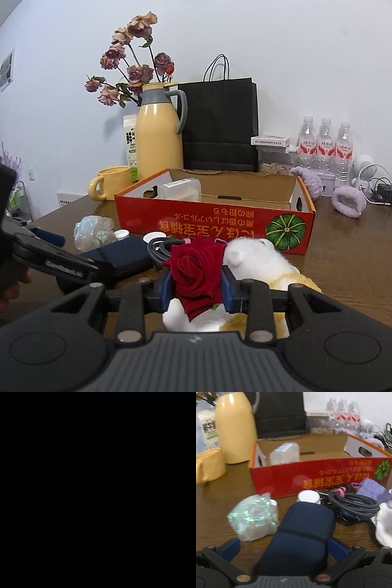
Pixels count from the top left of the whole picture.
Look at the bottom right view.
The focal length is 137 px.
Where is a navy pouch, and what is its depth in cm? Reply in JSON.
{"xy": [299, 534], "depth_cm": 15.9}
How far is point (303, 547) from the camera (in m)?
0.147
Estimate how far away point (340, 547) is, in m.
0.115
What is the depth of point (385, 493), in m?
0.217
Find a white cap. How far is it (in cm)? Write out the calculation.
Location: (309, 497)
Opposite edges: (297, 495), (320, 498)
Size in the image = sqrt((320 - 297)**2 + (498 - 495)**2) = 23 px
Actual size ~ 3.9 cm
Distance from the camera = focal length * actual size / size in the image = 137 * 3.9 / 23 = 23.2 cm
